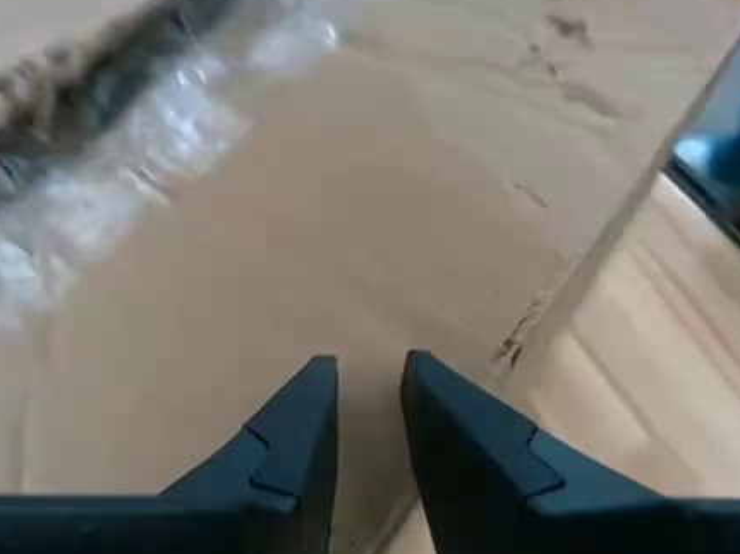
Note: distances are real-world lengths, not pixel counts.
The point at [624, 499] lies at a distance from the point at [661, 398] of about 327 mm.
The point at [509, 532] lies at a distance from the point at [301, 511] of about 24 mm.
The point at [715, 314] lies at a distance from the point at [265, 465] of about 377 mm.
